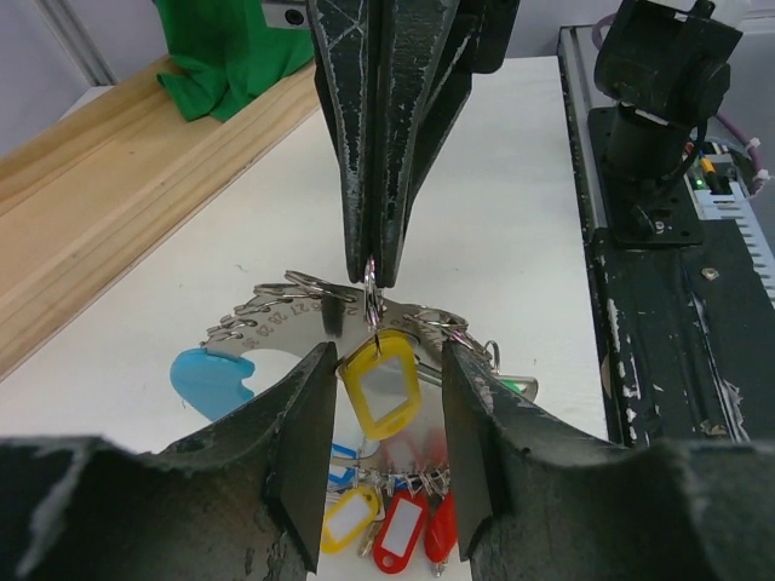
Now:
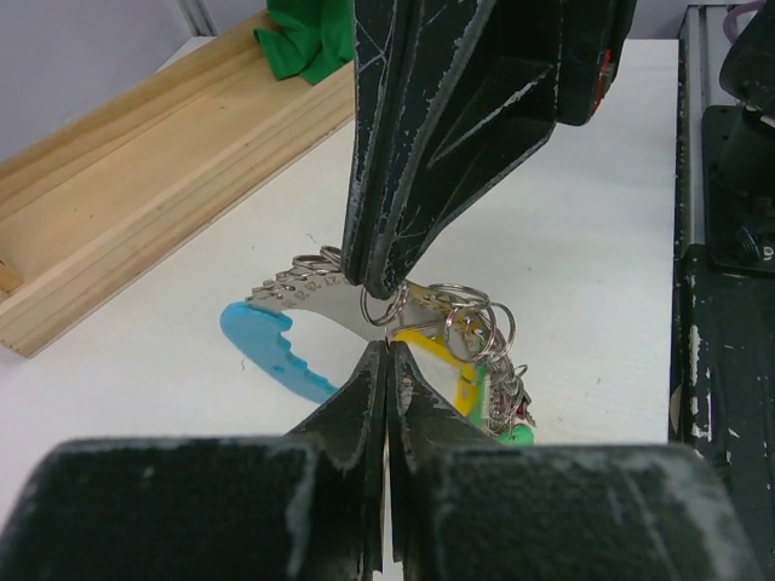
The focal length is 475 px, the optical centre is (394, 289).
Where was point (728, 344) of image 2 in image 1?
[641, 311]
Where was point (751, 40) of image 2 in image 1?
[612, 48]
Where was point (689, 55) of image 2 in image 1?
[568, 68]
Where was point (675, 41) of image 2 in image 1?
[554, 57]
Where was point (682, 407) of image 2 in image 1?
[612, 373]
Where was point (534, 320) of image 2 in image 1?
[468, 315]
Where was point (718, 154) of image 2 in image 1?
[606, 148]
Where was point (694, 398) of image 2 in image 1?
[620, 363]
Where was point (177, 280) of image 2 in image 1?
[101, 329]
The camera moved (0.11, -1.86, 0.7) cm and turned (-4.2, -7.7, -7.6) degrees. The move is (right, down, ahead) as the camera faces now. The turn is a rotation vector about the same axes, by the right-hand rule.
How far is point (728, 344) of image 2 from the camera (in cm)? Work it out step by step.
In image 1: (641, 311)
Lens distortion: small
Without the rotation = (641, 311) rotated by (4.2, 7.7, 7.6) degrees = (724, 316)
Parallax in y = 316 - 344 = -28 px
Pixels from centre = 316 - 289 = 27 px
Depth = (focal length · move down - pixels from centre · move ahead) / parallax = (475 · (-1.86) - 27 · 0.7) / (-28) = (-883.5 - 18.9) / (-28) = -902.4 / (-28) = 32.2 cm
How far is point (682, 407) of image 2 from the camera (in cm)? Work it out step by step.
In image 1: (612, 373)
Lens distortion: small
Without the rotation = (612, 373) rotated by (4.2, 7.7, 7.6) degrees = (679, 376)
Parallax in y = 376 - 407 = -31 px
Pixels from centre = 376 - 289 = 87 px
Depth = (focal length · move down - pixels from centre · move ahead) / parallax = (475 · (-1.86) - 87 · 0.7) / (-31) = (-883.5 - 60.9) / (-31) = -944.4 / (-31) = 30.5 cm
